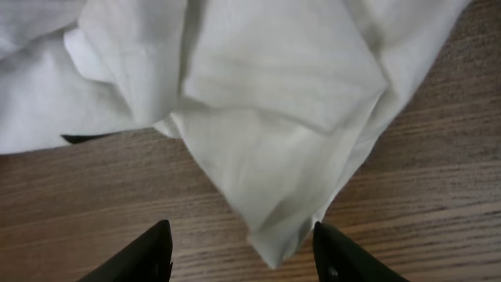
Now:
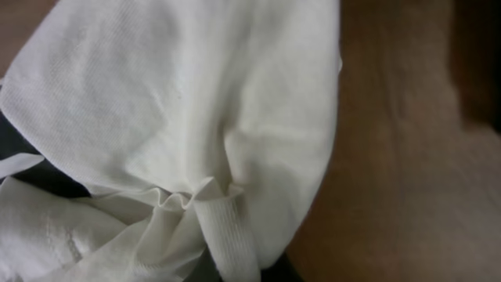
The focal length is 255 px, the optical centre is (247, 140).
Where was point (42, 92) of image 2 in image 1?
out of view
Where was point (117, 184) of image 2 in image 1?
out of view
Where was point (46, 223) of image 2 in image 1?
out of view
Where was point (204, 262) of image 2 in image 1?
on the gripper
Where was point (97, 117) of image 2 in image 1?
out of view
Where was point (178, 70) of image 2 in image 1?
out of view
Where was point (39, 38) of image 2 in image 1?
out of view
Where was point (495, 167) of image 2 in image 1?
out of view
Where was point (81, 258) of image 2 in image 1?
out of view
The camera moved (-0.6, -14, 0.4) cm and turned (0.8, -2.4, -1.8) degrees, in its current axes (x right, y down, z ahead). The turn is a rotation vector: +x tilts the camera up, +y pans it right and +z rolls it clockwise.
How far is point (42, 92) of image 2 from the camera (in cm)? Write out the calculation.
In image 1: out of view, so can't triangulate
Estimated depth ≈ 9.8 cm
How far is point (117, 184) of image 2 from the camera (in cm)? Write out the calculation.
In image 1: out of view, so can't triangulate
Estimated depth ≈ 10.9 cm
